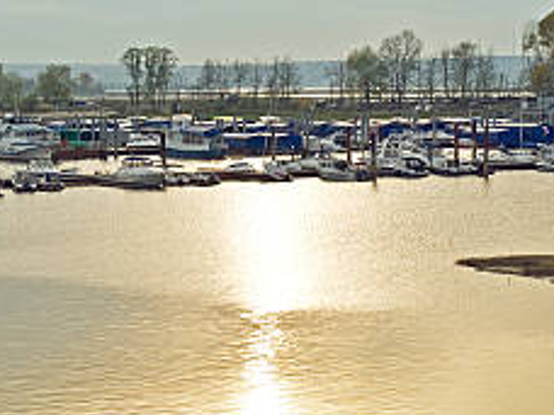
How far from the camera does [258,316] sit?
123 feet

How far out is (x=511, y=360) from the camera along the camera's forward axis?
1232 inches

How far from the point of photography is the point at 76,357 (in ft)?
102

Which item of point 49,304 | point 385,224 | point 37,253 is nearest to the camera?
point 49,304

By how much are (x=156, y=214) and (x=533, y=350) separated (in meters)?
37.8

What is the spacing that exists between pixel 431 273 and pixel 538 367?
1566cm

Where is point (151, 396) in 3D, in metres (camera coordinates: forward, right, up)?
(27.26, -2.59, -3.91)

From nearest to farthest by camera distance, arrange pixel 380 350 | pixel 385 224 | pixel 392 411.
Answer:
pixel 392 411 < pixel 380 350 < pixel 385 224

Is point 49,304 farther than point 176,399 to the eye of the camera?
Yes

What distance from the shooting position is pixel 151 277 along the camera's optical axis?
44.7 metres

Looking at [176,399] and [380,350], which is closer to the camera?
[176,399]

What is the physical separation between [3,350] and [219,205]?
138ft

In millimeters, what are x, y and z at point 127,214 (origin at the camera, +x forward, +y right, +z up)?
(67508, -7695, -378)

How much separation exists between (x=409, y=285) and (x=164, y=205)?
1261 inches

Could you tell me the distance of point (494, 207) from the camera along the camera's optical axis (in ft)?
233

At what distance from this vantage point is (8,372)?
29259 millimetres

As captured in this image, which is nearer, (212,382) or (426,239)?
(212,382)

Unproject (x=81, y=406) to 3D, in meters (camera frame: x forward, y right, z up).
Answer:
(26.30, -3.91, -3.98)

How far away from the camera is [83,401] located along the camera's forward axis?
26.7 metres

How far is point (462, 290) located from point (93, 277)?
40.5ft

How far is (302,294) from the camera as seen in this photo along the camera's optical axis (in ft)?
137

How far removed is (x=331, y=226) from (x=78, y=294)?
2328cm

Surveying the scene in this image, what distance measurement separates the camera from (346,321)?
3672cm
